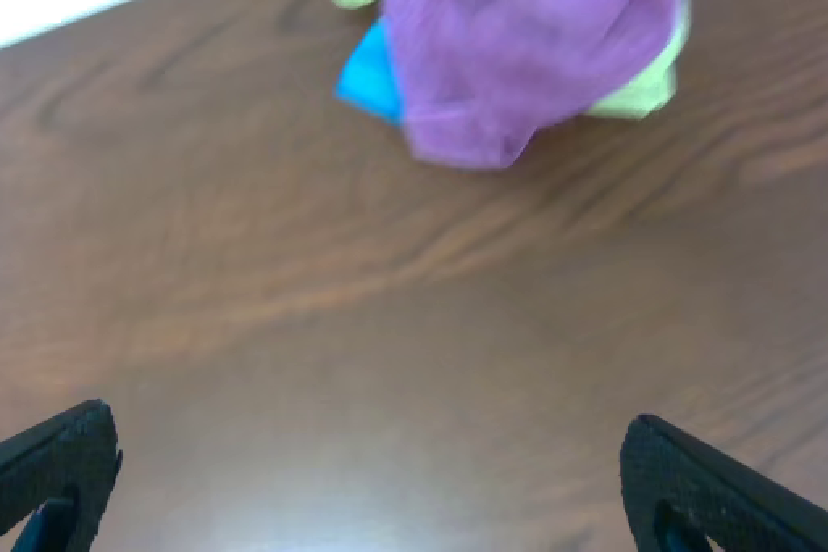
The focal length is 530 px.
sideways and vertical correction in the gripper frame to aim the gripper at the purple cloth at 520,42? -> Right by 10.4 cm, up by 5.8 cm.
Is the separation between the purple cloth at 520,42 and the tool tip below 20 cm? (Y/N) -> N.
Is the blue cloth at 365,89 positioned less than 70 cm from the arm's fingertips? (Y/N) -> Y.
